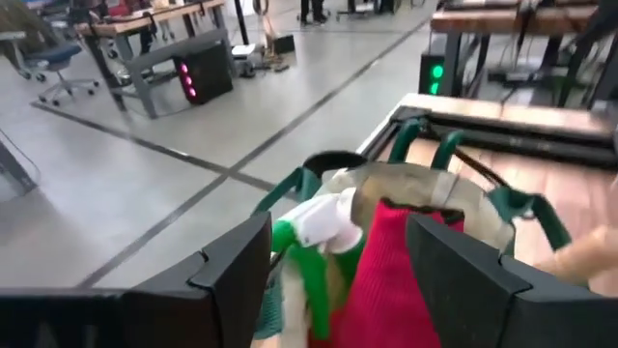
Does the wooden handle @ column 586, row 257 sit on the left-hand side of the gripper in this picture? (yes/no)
No.
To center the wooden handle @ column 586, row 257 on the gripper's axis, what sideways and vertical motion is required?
Right: 4.8 in / down: 1.3 in.
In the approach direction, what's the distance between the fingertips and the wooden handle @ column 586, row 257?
1.2 in.
